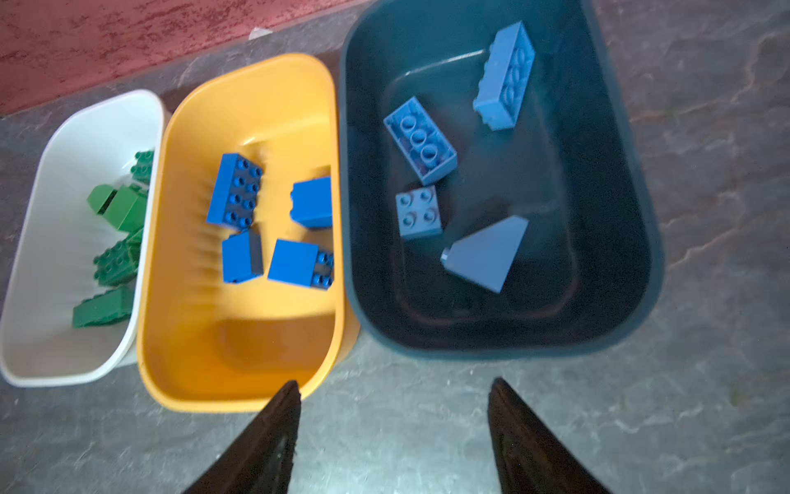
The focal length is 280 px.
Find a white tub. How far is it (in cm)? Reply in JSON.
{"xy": [124, 127], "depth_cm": 29.8}
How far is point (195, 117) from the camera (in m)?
0.25
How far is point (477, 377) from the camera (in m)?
0.20
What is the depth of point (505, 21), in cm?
21.9
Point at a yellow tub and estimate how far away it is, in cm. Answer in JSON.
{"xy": [226, 340], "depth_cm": 24.9}
